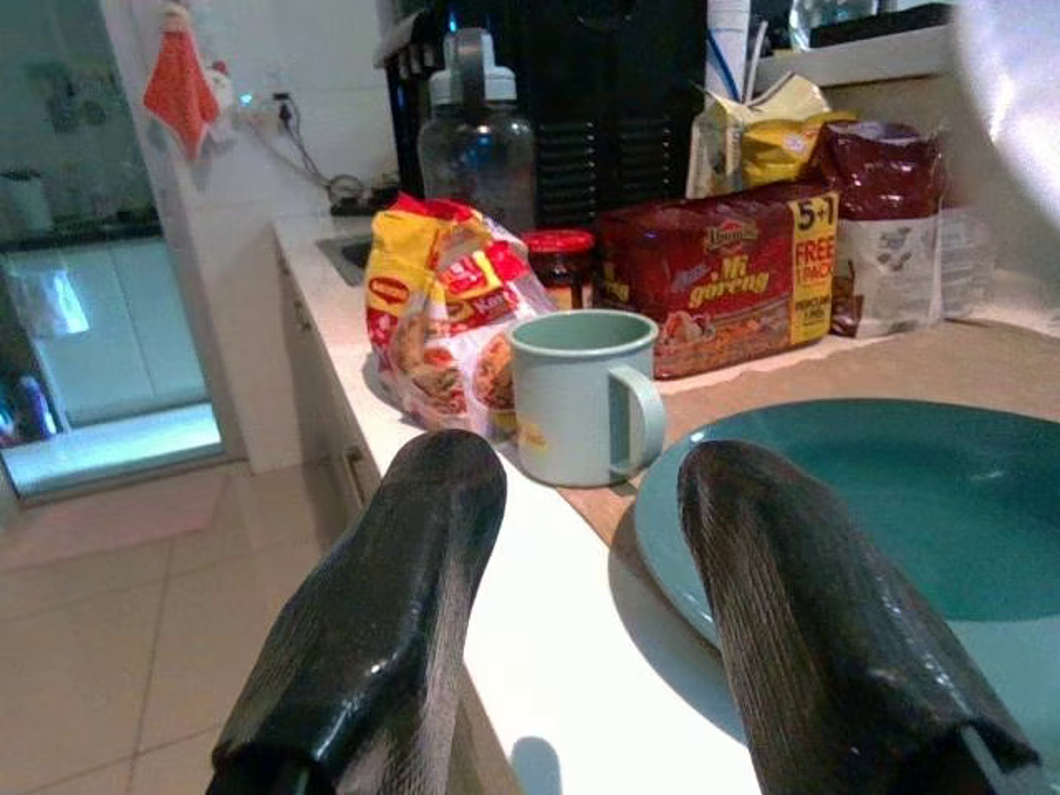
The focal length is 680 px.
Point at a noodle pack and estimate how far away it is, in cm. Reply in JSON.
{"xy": [721, 274], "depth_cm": 48.4}
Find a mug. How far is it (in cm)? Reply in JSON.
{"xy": [580, 399], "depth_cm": 33.9}
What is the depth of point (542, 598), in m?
0.28
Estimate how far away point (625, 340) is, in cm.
38.2
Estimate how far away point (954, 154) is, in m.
0.52
